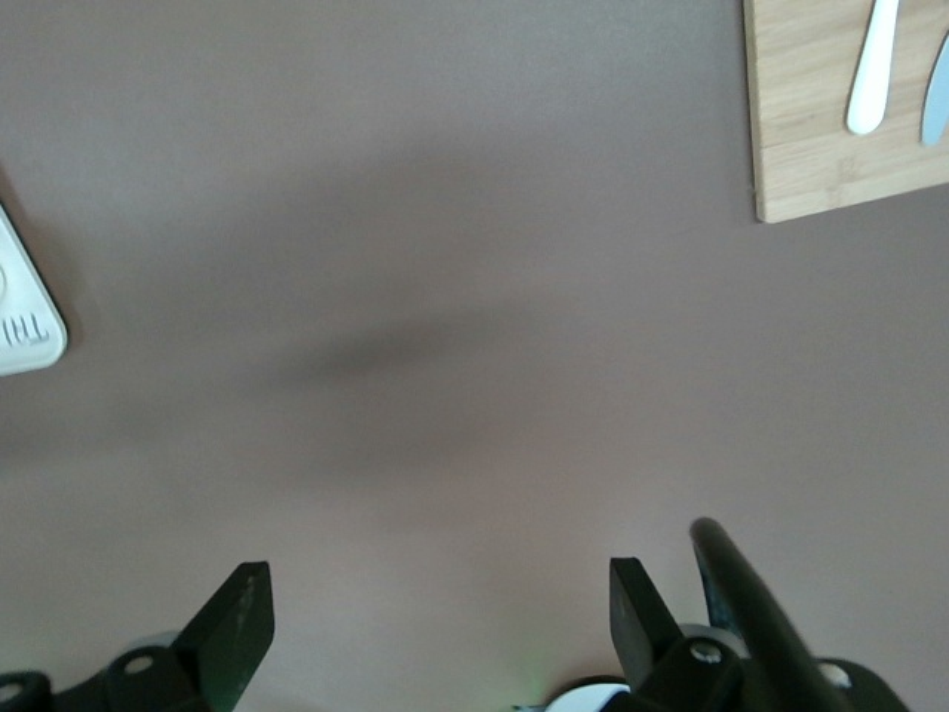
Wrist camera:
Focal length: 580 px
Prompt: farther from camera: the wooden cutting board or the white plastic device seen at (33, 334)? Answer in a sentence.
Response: The farther one is the white plastic device.

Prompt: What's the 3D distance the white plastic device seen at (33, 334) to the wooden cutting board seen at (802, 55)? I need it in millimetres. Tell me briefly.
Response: Somewhere around 629 millimeters.

